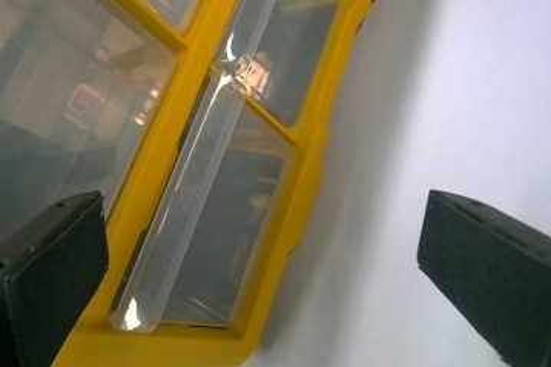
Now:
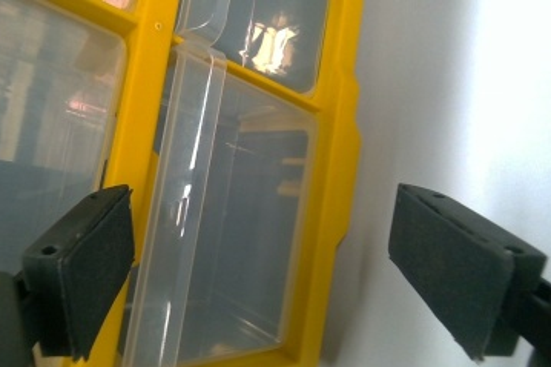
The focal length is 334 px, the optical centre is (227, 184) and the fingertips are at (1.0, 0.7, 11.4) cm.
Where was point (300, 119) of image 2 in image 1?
[279, 147]
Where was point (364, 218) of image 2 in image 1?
[313, 234]
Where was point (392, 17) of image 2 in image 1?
[361, 88]
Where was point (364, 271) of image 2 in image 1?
[306, 277]
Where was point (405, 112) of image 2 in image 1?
[358, 161]
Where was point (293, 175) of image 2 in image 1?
[264, 191]
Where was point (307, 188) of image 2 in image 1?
[275, 204]
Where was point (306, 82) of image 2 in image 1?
[290, 118]
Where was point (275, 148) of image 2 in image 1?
[253, 166]
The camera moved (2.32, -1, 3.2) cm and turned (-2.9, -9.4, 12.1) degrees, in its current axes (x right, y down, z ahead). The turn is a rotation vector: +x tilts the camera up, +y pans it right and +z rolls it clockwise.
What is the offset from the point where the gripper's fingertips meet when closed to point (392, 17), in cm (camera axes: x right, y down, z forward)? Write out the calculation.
In image 1: (361, 88)
Lens distortion: small
With the camera's turn undone = (361, 88) rotated by (2.9, 9.4, -12.1) degrees = (404, 26)
Disparity in x = 404 - 392 = 12 px
Pixels from centre = 404 - 227 = 177 px
Depth = (focal length * move right - pixels from centre * move ahead) / disparity = (334 * 2.32 - 177 * 3.2) / 12 = (774.88 - 566.4) / 12 = 208.48 / 12 = 17.4 cm
Right of the camera = (x - centre x) * depth / focal length = (392 - 227) * 17.4 / 334 = 8.6 cm
Down from the camera = (y - centre y) * depth / focal length = (17 - 184) * 17.4 / 334 = -8.7 cm
Offset = (right, down, depth) - fingertips = (8.6, -8.7, 17.4) - (1.0, 0.7, 11.4) = (7.6, -9.4, 6.0) cm
Between the fingers? no
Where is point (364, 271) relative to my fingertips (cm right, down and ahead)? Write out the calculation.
In image 1: (306, 277)
Lens distortion: small
With the camera's turn undone = (306, 277) rotated by (2.9, 9.4, -12.1) degrees = (382, 239)
Disparity in y = 239 - 271 = -32 px
Pixels from centre = 239 - 184 = 55 px
Depth = (focal length * move down - pixels from centre * move ahead) / disparity = (334 * (-1) - 55 * 3.2) / (-32) = (-334 - 176) / (-32) = -510 / (-32) = 15.9 cm
Right of the camera = (x - centre x) * depth / focal length = (364 - 227) * 15.9 / 334 = 6.5 cm
Down from the camera = (y - centre y) * depth / focal length = (271 - 184) * 15.9 / 334 = 4.1 cm
Offset = (right, down, depth) - fingertips = (6.5, 4.1, 15.9) - (1.0, 0.7, 11.4) = (5.5, 3.4, 4.5) cm
Between the fingers? no
